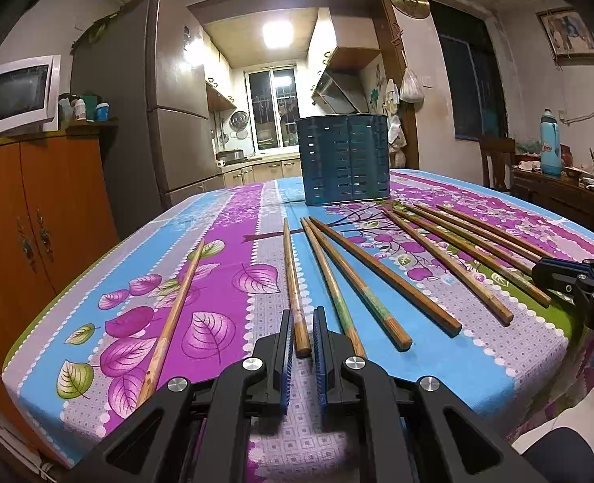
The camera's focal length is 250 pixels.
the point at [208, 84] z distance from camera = 75.2 inches
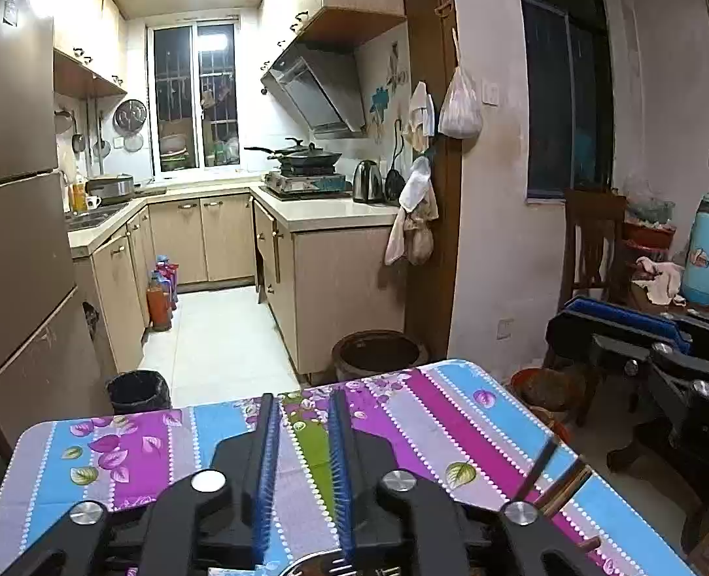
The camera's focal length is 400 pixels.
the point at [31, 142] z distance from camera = 27.3 inches
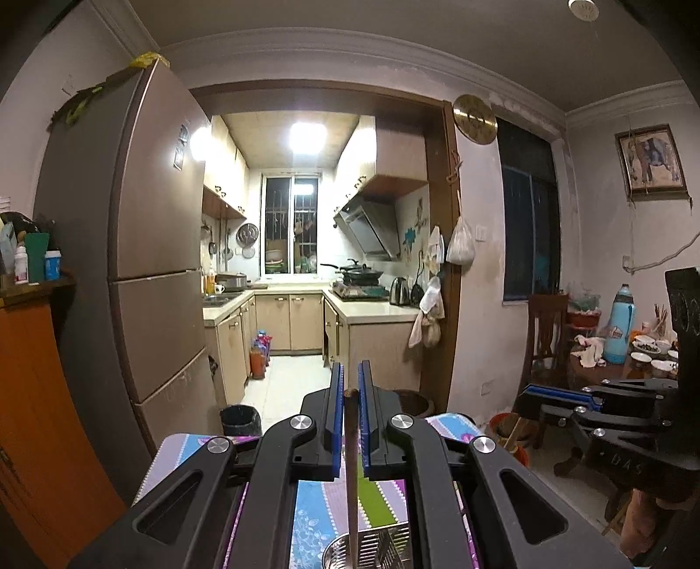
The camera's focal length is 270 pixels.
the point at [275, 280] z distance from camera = 132.0 inches
